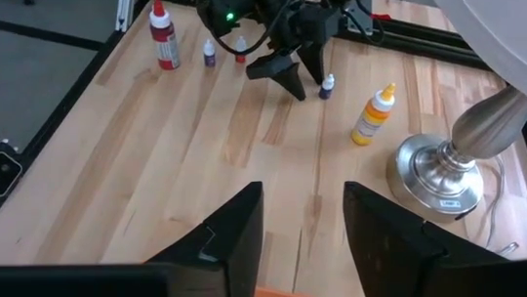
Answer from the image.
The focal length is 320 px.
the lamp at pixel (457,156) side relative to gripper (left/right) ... right
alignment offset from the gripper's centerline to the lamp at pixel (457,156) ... right 8.3 inches, down 3.8 inches
